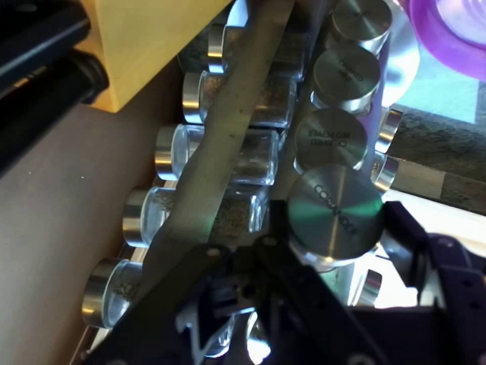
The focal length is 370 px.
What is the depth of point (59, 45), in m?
0.137
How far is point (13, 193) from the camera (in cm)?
28.9
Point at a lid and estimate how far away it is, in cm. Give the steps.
Position in the image: (331, 141)
Edge pixels: (294, 139), (367, 138)
Apparent span = √((367 − 294)² + (139 − 138)²) = 73 px
Actual span ≈ 3.4 cm
Depth = focal length × actual span ÷ apparent span = 370 × 3.4 ÷ 73 = 17.2 cm
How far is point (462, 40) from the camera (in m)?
0.335
